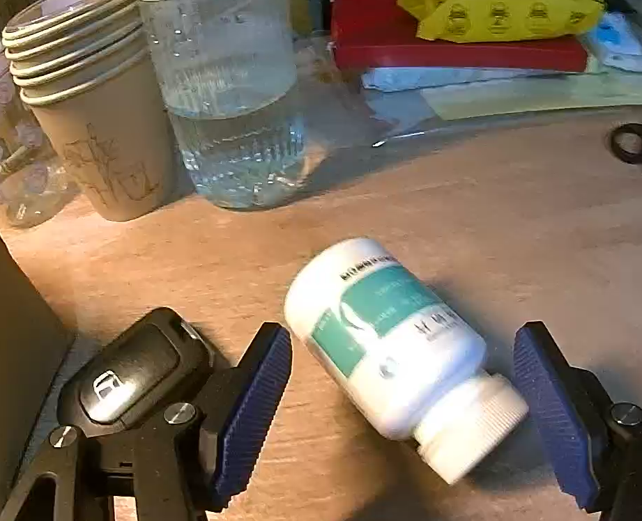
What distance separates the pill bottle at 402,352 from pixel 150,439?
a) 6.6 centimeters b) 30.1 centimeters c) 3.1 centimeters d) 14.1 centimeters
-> a
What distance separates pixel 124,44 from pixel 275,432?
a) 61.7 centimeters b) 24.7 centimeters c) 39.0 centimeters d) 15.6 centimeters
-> d
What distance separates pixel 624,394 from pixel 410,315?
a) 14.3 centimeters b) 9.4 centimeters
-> b
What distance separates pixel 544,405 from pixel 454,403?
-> 2.4 centimeters
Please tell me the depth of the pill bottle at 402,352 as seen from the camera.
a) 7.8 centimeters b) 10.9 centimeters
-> b
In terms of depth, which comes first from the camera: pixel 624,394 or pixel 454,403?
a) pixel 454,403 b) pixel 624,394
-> a
